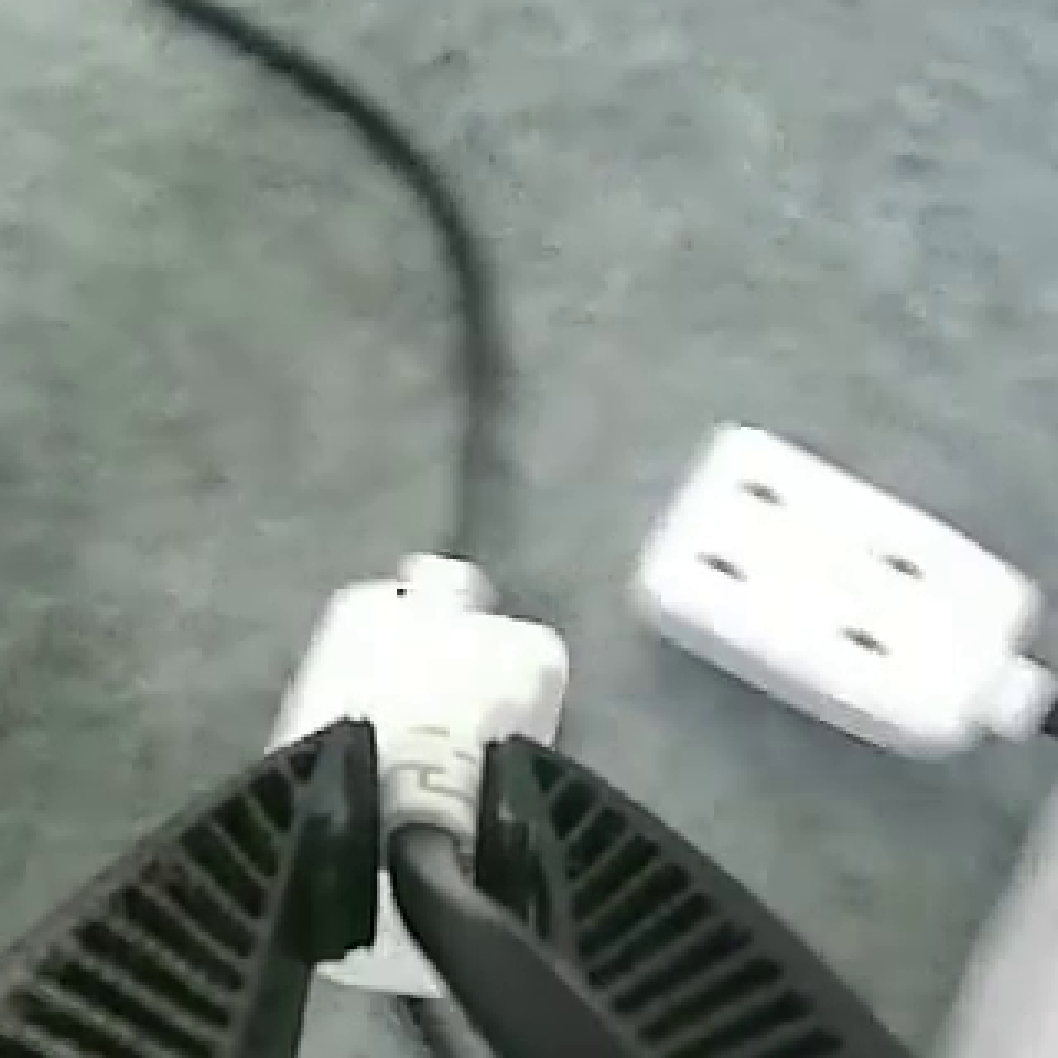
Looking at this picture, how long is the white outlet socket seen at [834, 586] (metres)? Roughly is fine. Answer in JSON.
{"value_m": 0.06}

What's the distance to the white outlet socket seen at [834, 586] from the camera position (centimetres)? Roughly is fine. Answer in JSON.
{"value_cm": 20}

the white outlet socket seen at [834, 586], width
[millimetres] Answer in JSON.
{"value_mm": 33}

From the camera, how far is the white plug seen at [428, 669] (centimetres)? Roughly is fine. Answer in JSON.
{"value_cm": 15}

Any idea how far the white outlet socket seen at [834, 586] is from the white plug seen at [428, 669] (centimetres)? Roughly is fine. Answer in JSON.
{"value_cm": 8}

